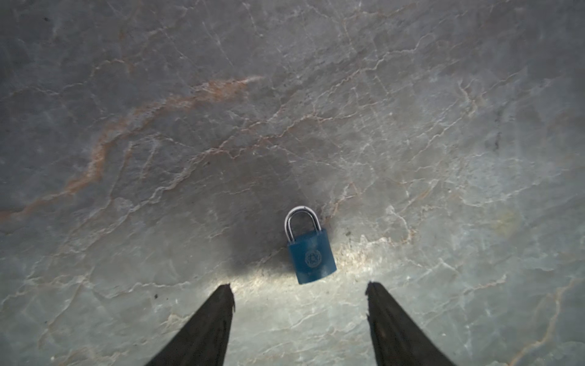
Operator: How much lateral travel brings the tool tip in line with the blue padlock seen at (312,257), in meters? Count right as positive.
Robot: 0.010
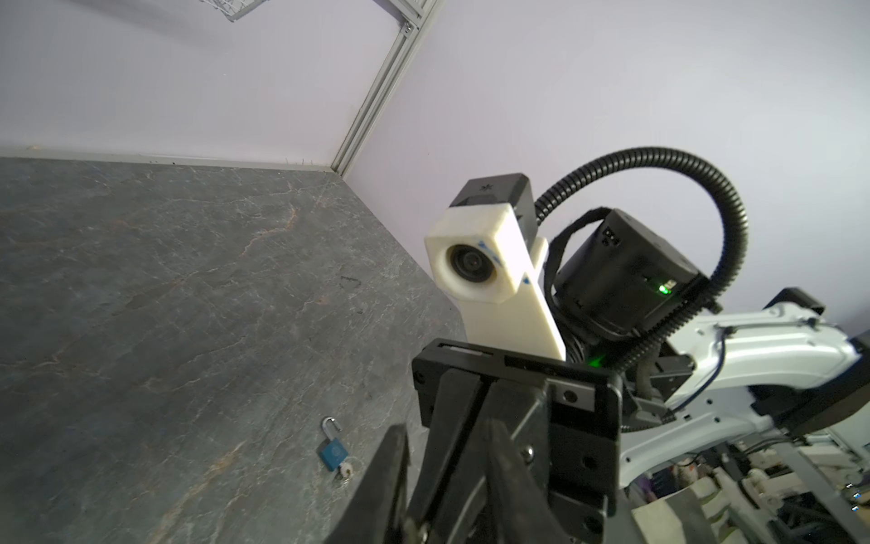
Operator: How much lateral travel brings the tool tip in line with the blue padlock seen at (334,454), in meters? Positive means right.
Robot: -0.119
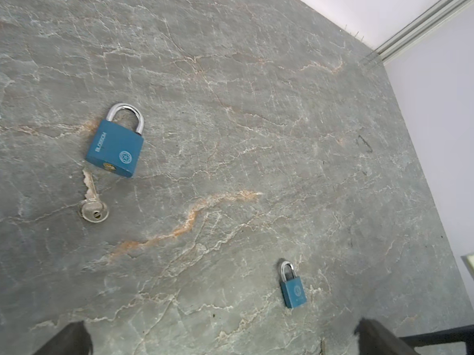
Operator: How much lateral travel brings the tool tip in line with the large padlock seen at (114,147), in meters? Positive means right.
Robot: -0.080
